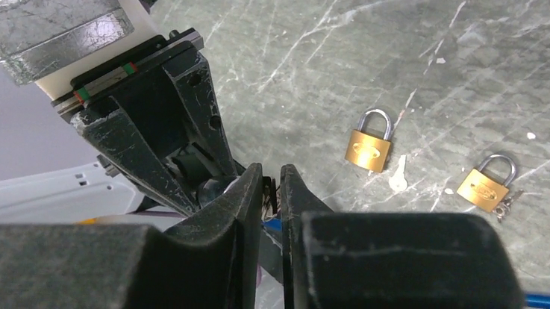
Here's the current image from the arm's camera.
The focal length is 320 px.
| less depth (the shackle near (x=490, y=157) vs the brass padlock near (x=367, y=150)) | shackle |
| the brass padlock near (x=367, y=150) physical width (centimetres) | 4.6 |
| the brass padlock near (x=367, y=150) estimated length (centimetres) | 7.2 |
